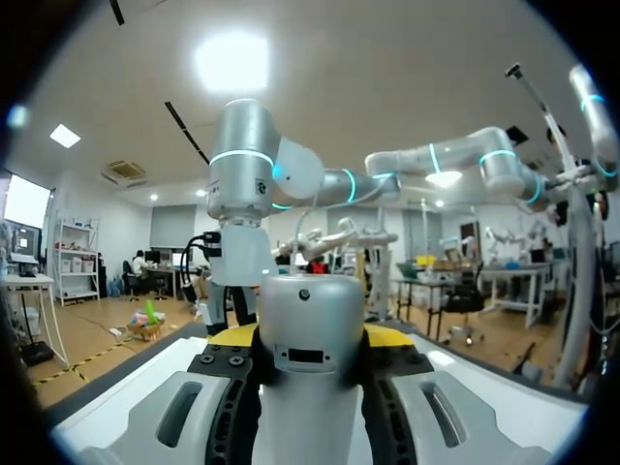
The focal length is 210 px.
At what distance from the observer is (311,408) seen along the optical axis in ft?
0.22

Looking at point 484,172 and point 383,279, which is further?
point 383,279

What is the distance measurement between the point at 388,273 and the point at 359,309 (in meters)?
2.19

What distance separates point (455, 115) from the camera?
5.737ft

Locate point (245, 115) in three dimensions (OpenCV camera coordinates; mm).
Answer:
(-103, -184, 253)

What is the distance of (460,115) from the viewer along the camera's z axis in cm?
172.0

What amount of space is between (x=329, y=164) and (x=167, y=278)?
14.577ft

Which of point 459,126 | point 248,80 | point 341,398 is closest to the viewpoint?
point 341,398

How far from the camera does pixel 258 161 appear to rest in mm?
260

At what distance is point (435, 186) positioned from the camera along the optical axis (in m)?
4.08

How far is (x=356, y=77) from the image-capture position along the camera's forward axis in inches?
58.75

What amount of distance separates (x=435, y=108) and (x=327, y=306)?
8.780ft

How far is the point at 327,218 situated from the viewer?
4821mm

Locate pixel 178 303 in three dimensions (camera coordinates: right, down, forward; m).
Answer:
(-2.809, 1.320, 3.420)

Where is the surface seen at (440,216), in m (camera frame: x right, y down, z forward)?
(3.135, -0.583, 4.435)

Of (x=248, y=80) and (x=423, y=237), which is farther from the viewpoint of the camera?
(x=423, y=237)

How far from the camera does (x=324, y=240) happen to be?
1506mm

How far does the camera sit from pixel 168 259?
168.48 inches

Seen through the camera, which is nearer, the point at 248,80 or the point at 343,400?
the point at 343,400

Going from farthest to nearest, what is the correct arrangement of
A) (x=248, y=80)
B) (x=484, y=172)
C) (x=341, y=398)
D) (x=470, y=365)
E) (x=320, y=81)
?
(x=320, y=81)
(x=248, y=80)
(x=484, y=172)
(x=470, y=365)
(x=341, y=398)

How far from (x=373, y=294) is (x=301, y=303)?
2.15 m

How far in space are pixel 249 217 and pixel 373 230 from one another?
1856mm

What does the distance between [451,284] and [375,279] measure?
0.84 m
